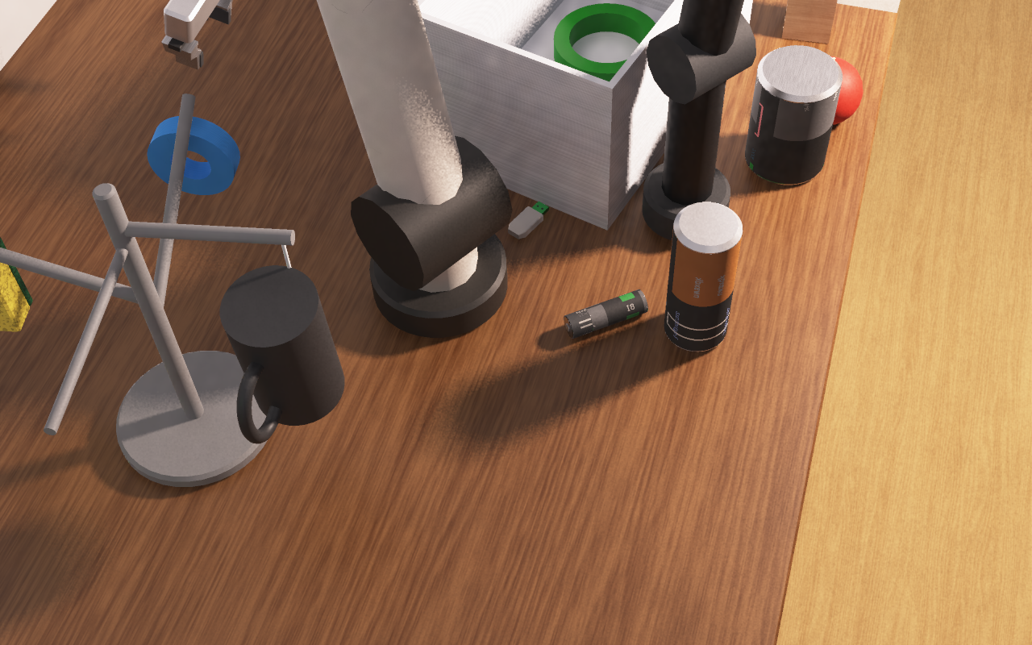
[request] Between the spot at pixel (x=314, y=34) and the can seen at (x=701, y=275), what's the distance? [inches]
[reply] That's roughly 22.2in.
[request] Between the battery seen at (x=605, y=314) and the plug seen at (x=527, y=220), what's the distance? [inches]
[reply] That's roughly 5.3in.
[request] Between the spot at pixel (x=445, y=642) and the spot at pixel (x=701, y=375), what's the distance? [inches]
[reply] That's roughly 12.2in.
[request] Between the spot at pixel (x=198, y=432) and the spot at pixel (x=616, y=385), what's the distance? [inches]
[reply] That's roughly 13.4in.
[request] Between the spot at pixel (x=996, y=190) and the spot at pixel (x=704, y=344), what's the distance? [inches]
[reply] That's roughly 48.7in.
